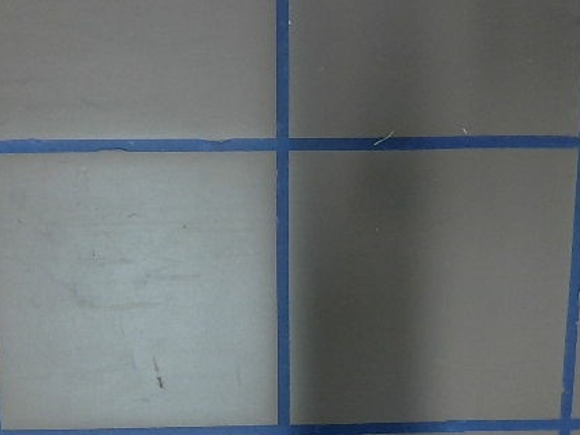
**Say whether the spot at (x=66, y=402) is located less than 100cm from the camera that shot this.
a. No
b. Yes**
b

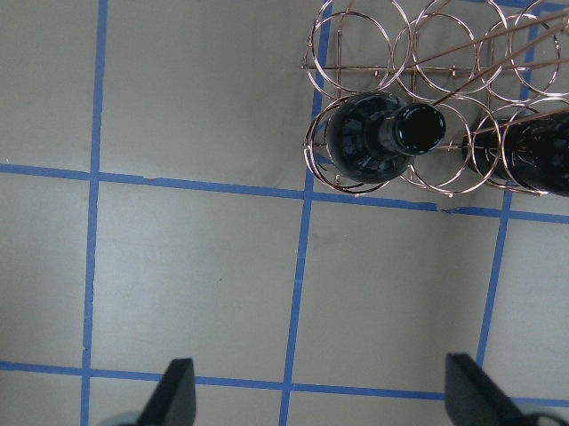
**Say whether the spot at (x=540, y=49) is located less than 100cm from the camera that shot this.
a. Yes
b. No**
a

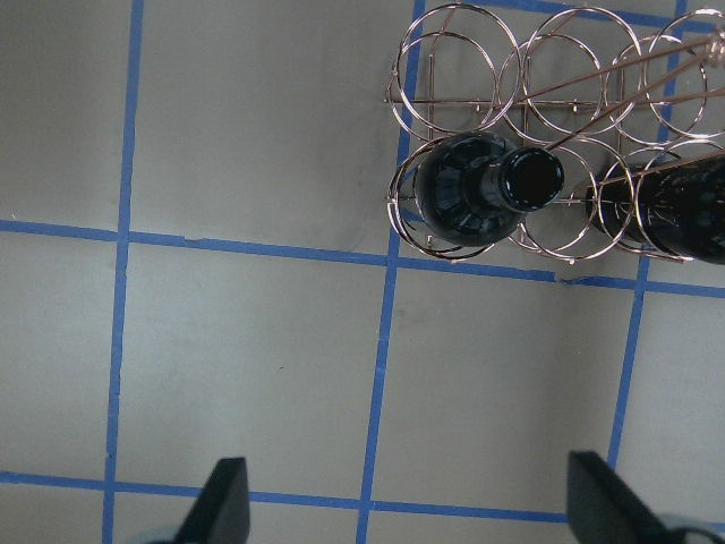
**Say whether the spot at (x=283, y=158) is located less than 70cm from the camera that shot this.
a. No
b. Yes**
b

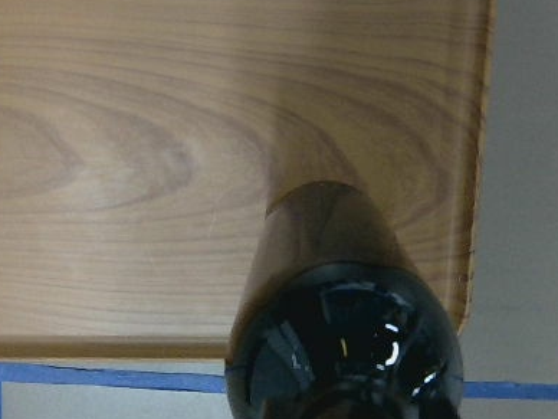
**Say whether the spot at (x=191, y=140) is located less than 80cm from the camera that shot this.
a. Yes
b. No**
a

